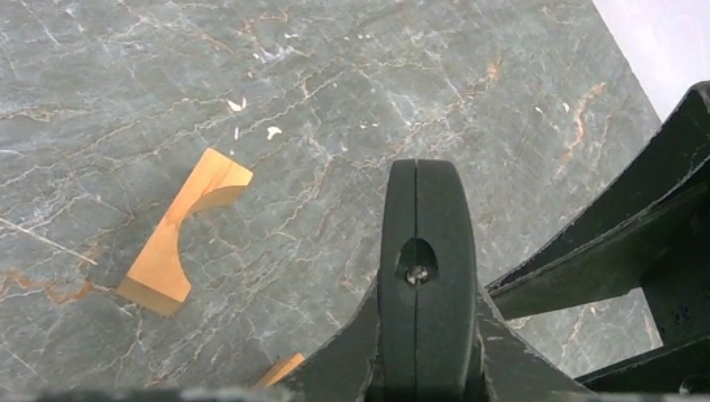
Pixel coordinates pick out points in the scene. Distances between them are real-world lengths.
The estimated distance from pixel (397, 60) to pixel (279, 68) is ten centimetres.
The distance separating pixel (307, 59) and pixel (185, 247) is roughly sixteen centimetres.
The camera sees pixel (138, 347) at a depth of twenty-six centimetres.
From the lens, pixel (185, 247) is about twenty-nine centimetres away.
The camera's distance to pixel (397, 60) is greater than its distance to pixel (279, 68) by six centimetres.
Pixel (447, 326) lies at roughly seven centimetres from the camera.
